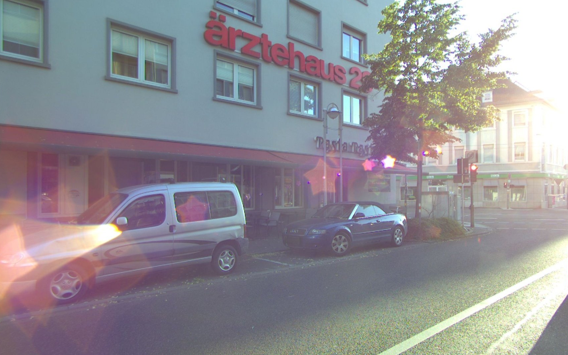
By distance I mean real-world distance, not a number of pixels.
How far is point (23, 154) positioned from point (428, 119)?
43.5ft

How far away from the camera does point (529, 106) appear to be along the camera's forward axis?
3685 cm

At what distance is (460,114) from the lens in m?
11.3

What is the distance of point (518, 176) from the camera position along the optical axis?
36.8 meters

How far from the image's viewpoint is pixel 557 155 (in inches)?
1673

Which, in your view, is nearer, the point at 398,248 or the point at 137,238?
the point at 137,238

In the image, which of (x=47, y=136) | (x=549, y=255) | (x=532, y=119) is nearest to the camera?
(x=47, y=136)

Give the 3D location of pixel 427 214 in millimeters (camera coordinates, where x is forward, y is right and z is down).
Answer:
(14670, 6354, 1604)

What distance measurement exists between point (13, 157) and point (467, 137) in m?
42.5

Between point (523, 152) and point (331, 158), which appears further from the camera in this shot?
point (523, 152)

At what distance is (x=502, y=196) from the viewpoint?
37528 millimetres

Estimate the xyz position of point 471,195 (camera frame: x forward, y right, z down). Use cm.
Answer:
(3888, 2191, 205)

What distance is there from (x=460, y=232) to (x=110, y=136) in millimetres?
12431

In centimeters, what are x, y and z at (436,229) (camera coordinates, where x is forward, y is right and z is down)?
(1149, 530, 176)

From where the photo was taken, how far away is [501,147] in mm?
37765

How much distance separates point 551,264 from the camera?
22.9 ft

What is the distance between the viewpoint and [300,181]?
14.2 metres

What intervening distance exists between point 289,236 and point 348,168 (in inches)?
210

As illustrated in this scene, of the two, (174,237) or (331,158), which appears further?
(331,158)

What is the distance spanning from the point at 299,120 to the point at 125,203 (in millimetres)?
9724

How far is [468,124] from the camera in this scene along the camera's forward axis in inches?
444

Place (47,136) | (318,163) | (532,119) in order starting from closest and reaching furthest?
(47,136) → (318,163) → (532,119)

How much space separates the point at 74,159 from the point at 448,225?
12418 millimetres
